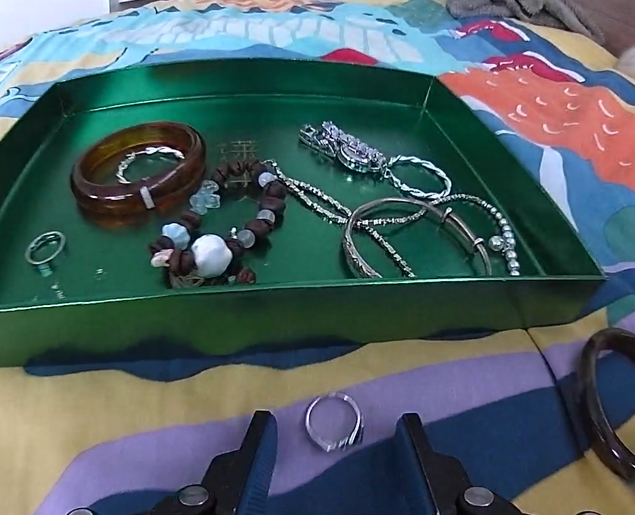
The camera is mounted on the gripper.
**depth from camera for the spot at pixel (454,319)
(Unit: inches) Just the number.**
5.5

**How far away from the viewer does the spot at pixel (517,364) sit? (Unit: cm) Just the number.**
13.9

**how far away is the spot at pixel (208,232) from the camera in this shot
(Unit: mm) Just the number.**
168

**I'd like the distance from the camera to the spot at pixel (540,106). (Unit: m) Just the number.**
0.315

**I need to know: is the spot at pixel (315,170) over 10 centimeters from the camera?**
Yep.

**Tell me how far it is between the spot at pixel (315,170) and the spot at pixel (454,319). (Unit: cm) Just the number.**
11.5

